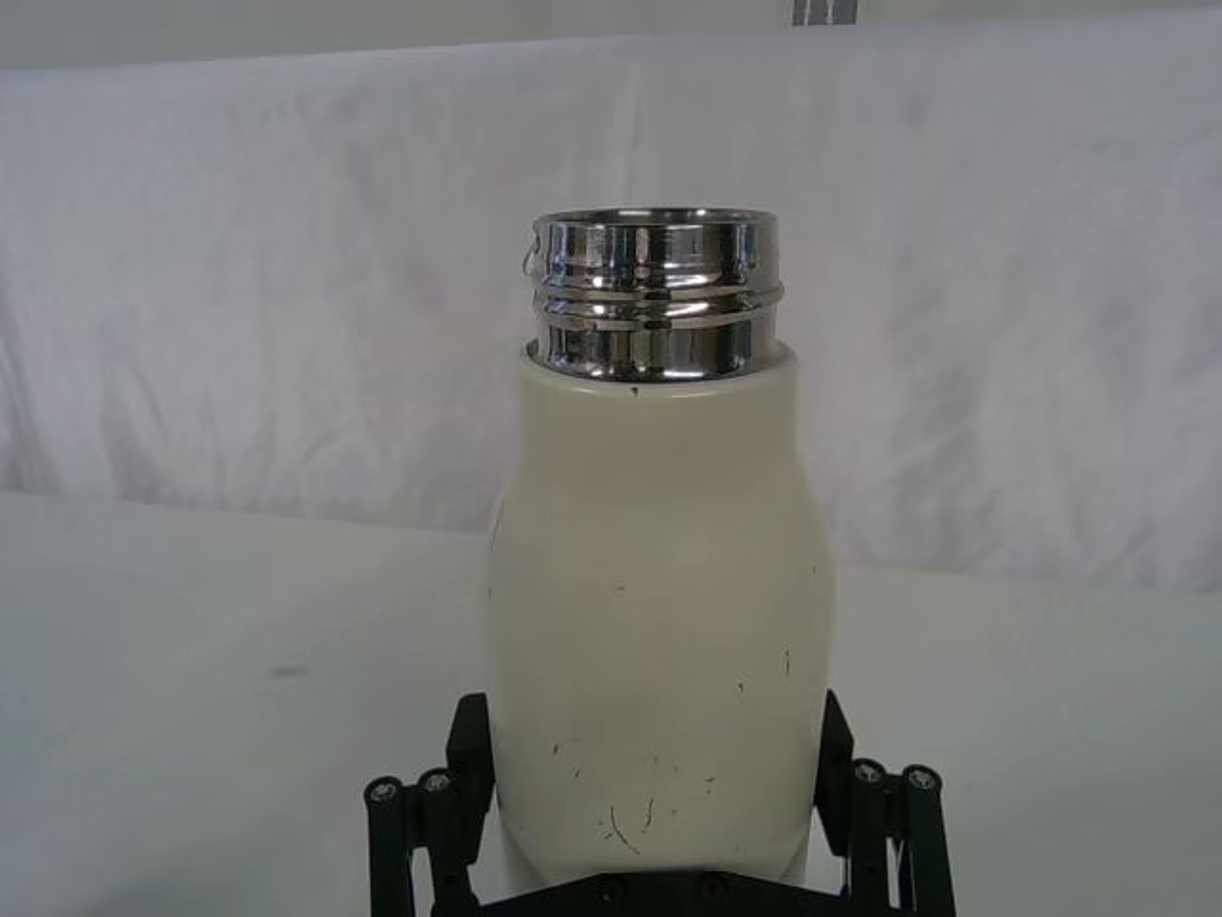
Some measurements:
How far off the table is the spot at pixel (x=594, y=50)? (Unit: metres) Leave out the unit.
0.297
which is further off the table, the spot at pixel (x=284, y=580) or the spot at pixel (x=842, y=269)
spot at pixel (x=842, y=269)
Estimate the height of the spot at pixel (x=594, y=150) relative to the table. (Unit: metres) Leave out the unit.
0.241
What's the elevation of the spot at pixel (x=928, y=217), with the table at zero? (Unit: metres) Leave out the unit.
0.200
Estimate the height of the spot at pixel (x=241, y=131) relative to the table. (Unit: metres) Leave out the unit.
0.262
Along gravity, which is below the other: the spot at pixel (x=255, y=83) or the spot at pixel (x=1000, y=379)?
spot at pixel (x=1000, y=379)
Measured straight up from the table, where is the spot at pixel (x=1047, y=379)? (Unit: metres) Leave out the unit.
0.104
